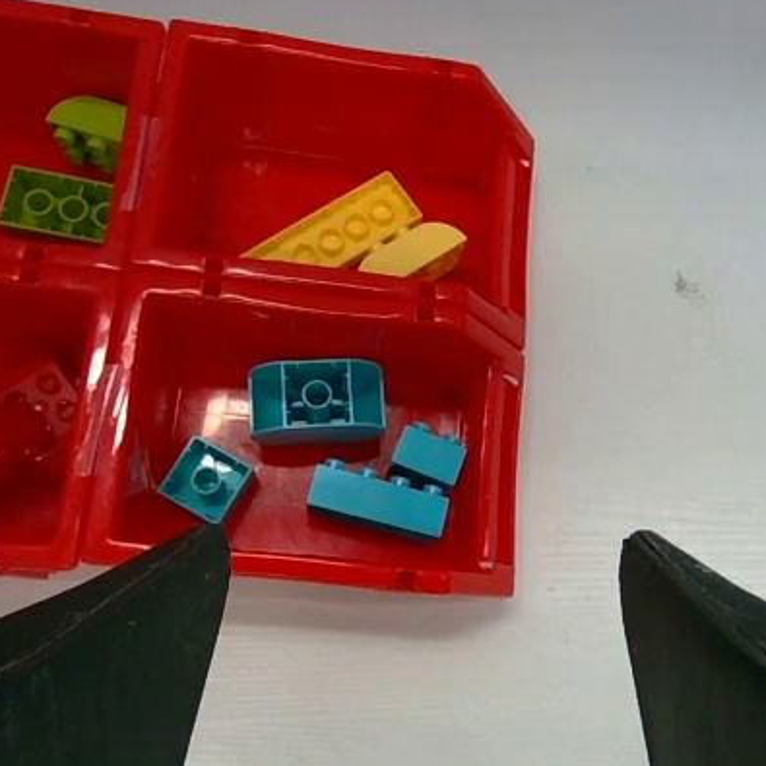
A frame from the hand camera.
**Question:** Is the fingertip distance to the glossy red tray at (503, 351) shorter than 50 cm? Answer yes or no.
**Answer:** Yes.

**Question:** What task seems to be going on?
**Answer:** Toy building bricks seem to be getting sorted by colour into bins.

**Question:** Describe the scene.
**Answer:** Several red plastic bins sit together on a pale surface, holding toy building bricks grouped by colour. Green, yellow, blue and red bricks are in separate bins. Two dark gripper fingers reach in from the lower corners.

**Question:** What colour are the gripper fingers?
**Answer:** The gripper fingers are black.

